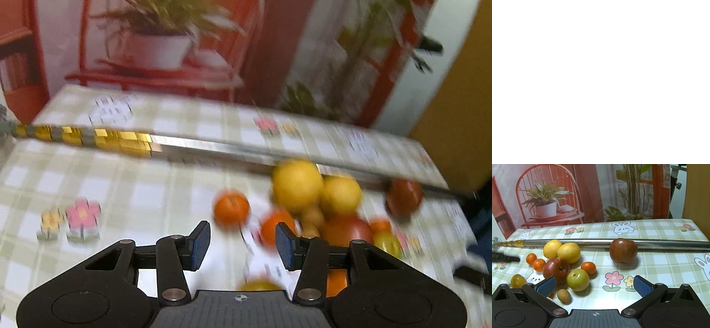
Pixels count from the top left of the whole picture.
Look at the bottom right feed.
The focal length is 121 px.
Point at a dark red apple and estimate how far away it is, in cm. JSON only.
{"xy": [623, 251], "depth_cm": 25.5}
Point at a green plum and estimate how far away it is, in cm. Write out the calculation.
Location: (578, 280)
Endpoints: (578, 268), (578, 291)
Size in pixels = 291 - 268 = 23 px
Actual size ≈ 4.8 cm
Depth = focal length * actual size / size in pixels = 121 * 4.8 / 23 = 25.3 cm
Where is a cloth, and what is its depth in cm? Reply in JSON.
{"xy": [504, 276], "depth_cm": 31.9}
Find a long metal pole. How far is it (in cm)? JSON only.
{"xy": [664, 243], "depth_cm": 28.2}
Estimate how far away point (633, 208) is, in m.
0.607
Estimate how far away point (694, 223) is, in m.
0.372
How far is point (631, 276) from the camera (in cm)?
25.6
